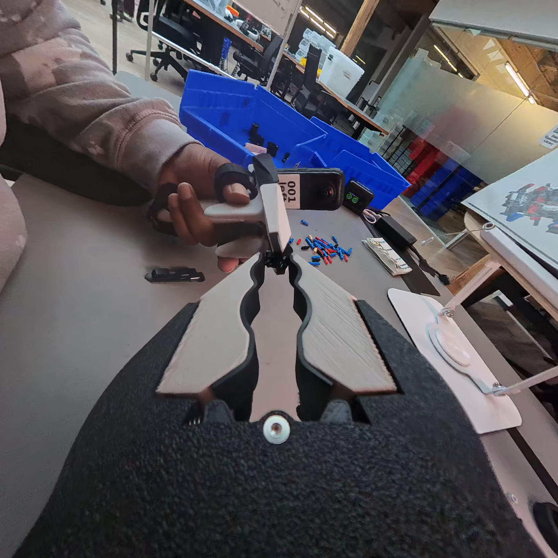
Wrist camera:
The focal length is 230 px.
From where the picture was taken, pixel (167,98) is about 53 centimeters away.
From where the picture was taken, pixel (495,336) is about 232 centimeters away.
From where the picture was taken, pixel (248,10) is about 174 centimeters away.
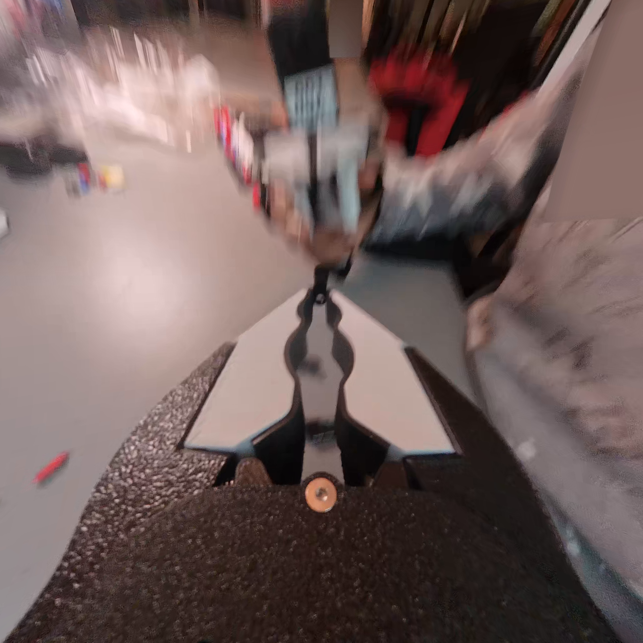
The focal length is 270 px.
From where the picture was taken, pixel (390,199) is about 31 centimeters away.
From where the picture was taken, pixel (83,230) is about 29 centimeters away.
From where the picture was taken, pixel (367,156) is about 18 centimeters away.
